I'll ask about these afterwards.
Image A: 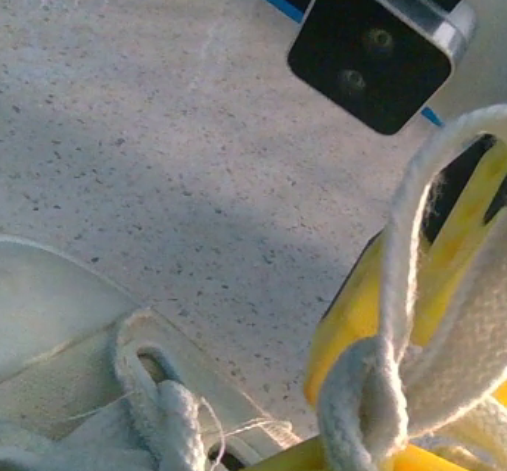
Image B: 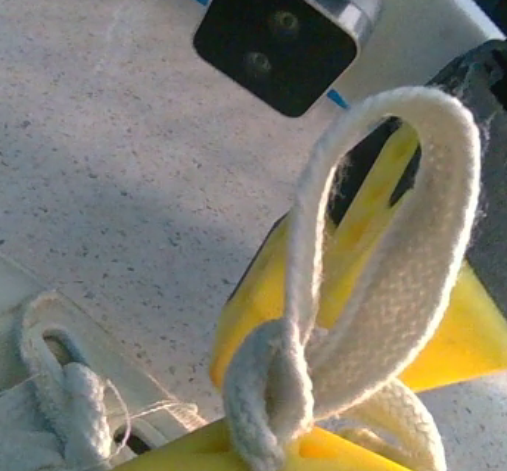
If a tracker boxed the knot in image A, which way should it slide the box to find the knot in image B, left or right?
Left
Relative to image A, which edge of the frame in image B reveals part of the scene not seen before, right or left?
Right
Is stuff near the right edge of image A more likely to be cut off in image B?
No
